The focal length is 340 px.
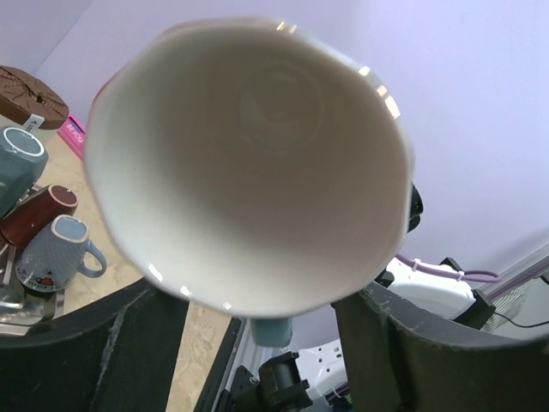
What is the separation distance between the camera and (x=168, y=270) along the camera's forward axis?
95mm

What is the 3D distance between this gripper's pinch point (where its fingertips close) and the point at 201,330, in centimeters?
55.4

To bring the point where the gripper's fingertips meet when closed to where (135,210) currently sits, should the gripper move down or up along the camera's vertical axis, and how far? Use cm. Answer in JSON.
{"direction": "up", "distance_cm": 2.4}

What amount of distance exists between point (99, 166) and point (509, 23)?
2.589 ft

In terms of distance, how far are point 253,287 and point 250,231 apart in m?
0.02

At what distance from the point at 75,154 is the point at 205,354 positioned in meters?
0.48

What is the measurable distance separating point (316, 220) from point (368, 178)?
0.02m

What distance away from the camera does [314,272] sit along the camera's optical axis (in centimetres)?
9.7

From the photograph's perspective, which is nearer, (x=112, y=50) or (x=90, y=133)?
(x=90, y=133)

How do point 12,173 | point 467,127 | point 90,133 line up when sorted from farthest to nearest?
point 467,127 > point 12,173 > point 90,133

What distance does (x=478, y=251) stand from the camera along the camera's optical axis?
0.73 m

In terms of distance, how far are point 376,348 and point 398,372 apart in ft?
0.05

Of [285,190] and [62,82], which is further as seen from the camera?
[62,82]

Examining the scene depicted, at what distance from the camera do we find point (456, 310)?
0.45 metres

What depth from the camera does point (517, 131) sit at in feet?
2.18

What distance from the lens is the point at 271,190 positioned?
10.2cm

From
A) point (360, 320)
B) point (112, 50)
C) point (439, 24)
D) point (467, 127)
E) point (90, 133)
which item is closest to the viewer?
point (90, 133)

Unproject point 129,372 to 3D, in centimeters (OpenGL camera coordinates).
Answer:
(-3.9, -4.2, -8.5)

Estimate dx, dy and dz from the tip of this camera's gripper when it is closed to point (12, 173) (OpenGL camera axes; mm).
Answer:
(-325, 68, -263)

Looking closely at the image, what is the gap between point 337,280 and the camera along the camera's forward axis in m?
0.09

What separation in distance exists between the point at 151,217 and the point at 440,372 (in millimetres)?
77

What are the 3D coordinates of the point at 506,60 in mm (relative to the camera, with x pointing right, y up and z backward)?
(434, 284, -633)

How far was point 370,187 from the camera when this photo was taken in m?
0.09

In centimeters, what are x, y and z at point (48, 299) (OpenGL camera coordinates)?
(-30.3, -11.9, -43.3)

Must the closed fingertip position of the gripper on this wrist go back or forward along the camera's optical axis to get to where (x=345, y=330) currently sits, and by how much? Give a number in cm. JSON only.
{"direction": "back", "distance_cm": 2.7}

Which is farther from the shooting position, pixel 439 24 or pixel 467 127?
pixel 467 127

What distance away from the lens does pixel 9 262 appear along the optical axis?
427 mm
